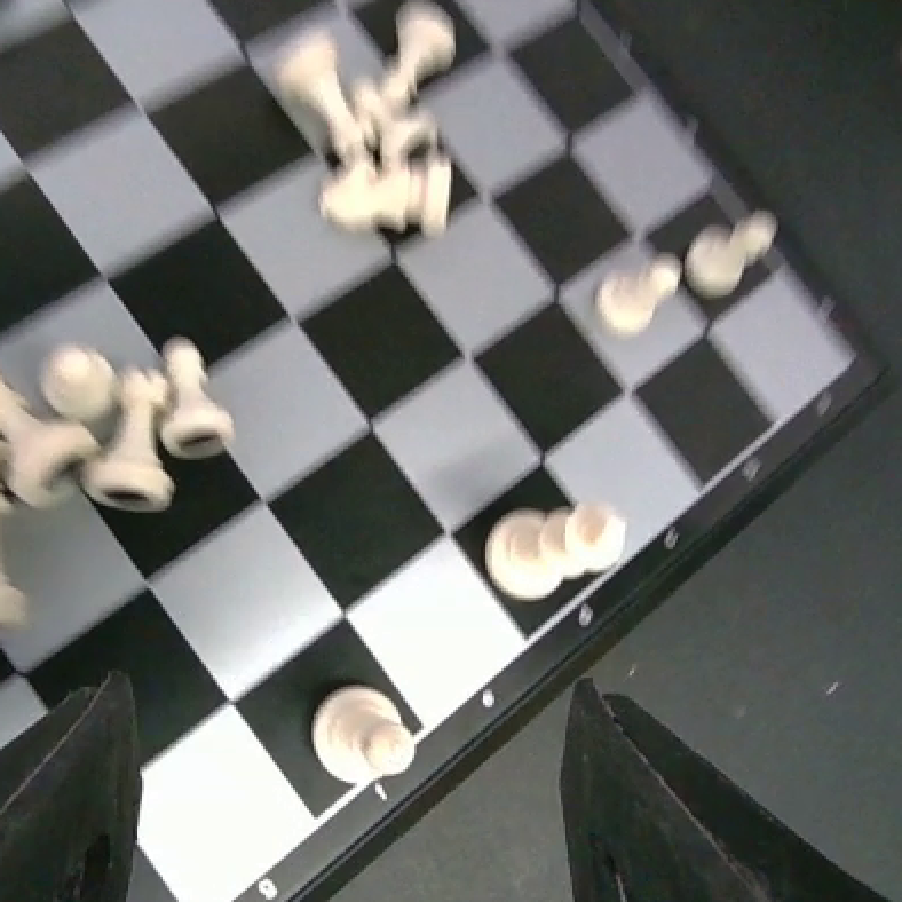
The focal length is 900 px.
The fingertips lie closer to one of the black-and-white checkered chessboard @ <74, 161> and the small cream pawn @ <195, 429>: the small cream pawn.
